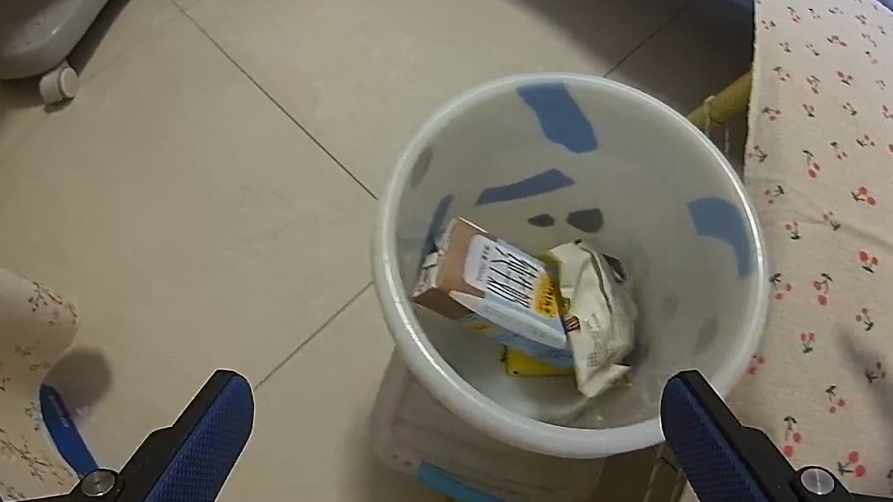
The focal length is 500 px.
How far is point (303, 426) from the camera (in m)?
0.453
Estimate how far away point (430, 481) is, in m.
0.330
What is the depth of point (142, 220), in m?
0.530
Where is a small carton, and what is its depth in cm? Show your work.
Pixel: (477, 281)
Endpoints: (486, 335), (527, 254)
Apparent size = sqrt((527 - 486)**2 + (335 - 254)**2) = 91 px
Real size ~ 5.4 cm
Distance = focal length * real size / apparent size = 500 * 5.4 / 91 = 29.7 cm
